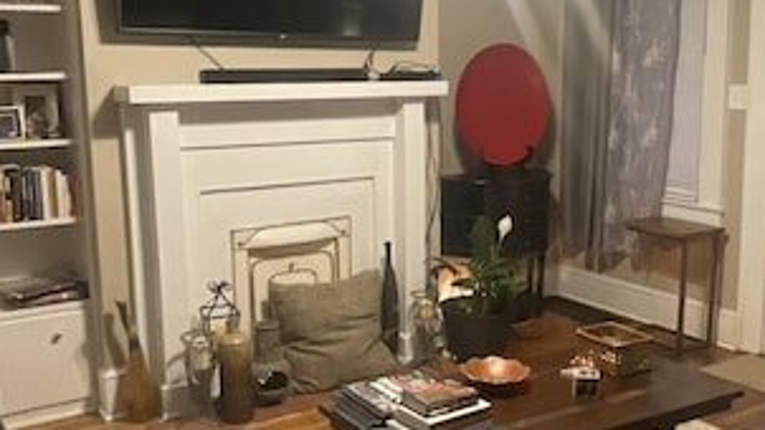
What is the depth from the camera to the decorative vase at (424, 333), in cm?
410.9
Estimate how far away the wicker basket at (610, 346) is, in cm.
274.9
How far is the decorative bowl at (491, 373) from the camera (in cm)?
261.7
